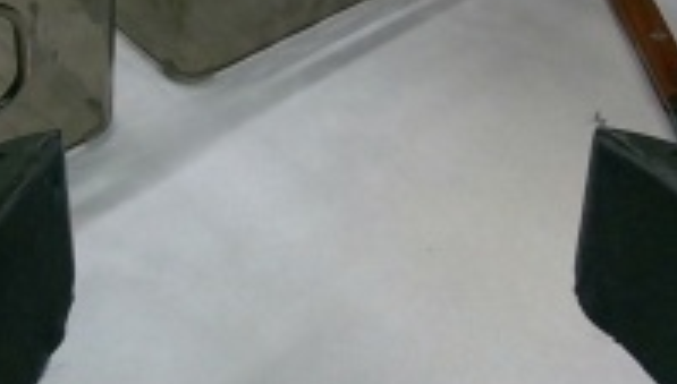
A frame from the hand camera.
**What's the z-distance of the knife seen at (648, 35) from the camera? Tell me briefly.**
Maybe 31.7 cm.

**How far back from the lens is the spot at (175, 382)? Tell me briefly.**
17.8 cm, roughly.

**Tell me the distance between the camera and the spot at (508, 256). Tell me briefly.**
Maybe 22.9 cm.

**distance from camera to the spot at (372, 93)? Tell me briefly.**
The depth is 26.8 cm.

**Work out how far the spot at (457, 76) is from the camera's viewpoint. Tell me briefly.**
28.7 cm or so.

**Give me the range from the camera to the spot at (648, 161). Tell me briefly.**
Roughly 9.0 cm from the viewpoint.

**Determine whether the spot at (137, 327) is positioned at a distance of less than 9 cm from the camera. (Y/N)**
N

